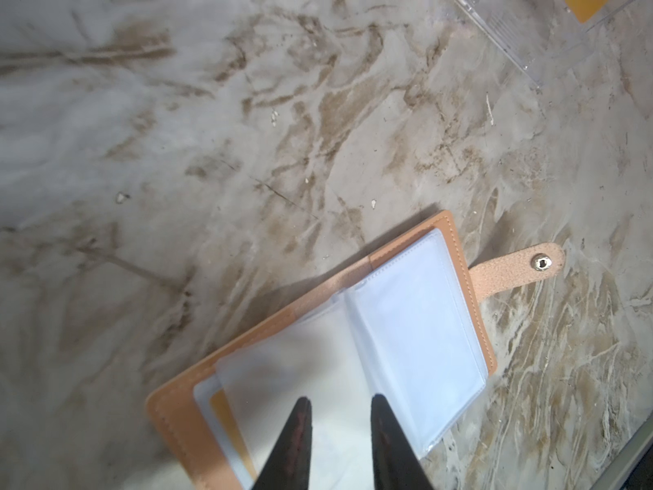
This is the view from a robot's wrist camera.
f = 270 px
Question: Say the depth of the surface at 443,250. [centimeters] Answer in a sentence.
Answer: From the lens, the surface at 443,250 is about 14.3 centimeters away.

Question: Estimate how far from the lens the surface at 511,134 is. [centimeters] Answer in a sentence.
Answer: The z-distance from the camera to the surface at 511,134 is 18.3 centimeters.

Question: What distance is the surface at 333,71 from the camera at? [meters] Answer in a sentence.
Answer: The camera sees the surface at 333,71 at a depth of 0.132 meters.

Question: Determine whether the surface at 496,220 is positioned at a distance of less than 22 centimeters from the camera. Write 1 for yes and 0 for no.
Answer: 1

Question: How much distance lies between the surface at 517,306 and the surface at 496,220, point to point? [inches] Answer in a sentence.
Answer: The straight-line distance between the surface at 517,306 and the surface at 496,220 is 2.3 inches.

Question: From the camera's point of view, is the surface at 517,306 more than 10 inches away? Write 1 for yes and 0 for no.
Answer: 0

